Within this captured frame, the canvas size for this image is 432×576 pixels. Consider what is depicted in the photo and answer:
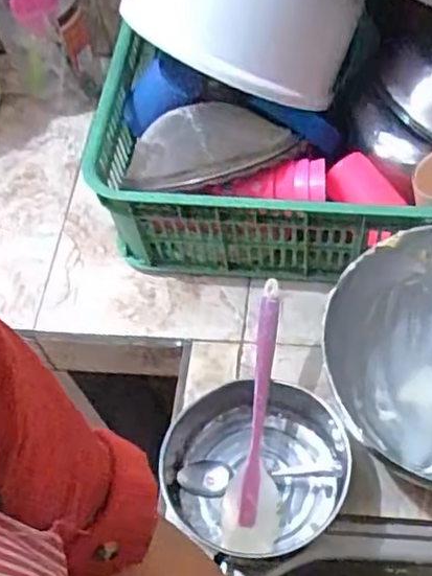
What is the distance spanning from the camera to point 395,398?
65.3 centimetres

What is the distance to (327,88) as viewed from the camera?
0.85 meters

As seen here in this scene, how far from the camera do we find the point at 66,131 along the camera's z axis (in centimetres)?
97.9

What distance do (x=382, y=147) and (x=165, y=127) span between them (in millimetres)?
257

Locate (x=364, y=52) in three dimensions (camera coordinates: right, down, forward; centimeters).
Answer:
(17.6, -26.9, 77.6)

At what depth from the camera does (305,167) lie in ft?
2.36

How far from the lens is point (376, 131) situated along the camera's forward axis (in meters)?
0.78

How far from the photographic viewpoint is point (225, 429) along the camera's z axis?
66.9 cm

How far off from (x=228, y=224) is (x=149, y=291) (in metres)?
0.13

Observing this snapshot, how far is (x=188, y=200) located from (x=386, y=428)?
0.31 metres

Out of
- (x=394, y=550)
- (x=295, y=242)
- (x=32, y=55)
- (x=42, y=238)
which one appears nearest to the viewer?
(x=394, y=550)

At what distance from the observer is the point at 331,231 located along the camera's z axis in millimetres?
711

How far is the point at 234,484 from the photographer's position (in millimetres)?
627

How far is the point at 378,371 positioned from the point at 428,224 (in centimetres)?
16.0

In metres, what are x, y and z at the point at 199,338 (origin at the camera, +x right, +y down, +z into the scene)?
(-0.018, 0.061, 0.743)

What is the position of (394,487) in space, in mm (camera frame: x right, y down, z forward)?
(186, 208, 620)

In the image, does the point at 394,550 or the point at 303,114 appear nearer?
the point at 394,550

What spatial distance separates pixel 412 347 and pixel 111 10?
25.36 inches

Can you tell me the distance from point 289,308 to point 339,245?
10.2 cm

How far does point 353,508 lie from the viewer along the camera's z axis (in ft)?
2.01

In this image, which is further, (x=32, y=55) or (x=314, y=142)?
(x=32, y=55)

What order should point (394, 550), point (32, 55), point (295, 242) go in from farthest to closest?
point (32, 55) > point (295, 242) > point (394, 550)

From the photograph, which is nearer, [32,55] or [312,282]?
[312,282]
